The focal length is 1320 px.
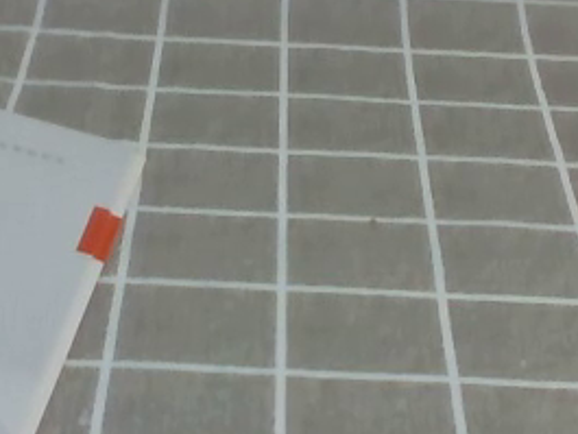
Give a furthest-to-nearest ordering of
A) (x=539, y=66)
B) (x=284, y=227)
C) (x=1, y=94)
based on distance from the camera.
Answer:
(x=539, y=66), (x=1, y=94), (x=284, y=227)

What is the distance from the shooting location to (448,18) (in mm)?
560

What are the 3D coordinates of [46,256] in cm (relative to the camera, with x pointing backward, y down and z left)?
(-40.1, 1.2, 7.4)

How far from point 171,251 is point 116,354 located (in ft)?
0.173

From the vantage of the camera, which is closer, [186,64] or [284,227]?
[284,227]

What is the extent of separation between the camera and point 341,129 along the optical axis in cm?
48.2

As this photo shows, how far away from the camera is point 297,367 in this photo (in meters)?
0.370

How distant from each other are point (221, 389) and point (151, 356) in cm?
2.3

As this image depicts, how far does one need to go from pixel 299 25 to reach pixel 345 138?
86mm

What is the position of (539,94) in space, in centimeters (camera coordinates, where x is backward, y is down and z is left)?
(-51.5, -4.6, -9.5)

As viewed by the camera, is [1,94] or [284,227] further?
[1,94]

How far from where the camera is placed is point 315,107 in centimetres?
49.4

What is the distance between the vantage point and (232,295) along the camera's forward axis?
1.297 feet

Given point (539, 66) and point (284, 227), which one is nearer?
point (284, 227)

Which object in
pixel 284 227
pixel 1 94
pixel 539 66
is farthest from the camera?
pixel 539 66

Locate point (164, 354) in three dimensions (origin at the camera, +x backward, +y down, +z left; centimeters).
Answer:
(-37.0, 3.9, 3.5)

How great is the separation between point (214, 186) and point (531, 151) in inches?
4.62

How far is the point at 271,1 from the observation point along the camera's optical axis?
0.562 metres

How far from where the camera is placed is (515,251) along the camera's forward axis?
427mm

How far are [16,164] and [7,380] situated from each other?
109mm

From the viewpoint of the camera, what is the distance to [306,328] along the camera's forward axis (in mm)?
386

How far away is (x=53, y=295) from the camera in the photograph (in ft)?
1.265

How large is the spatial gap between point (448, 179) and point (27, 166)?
143 mm
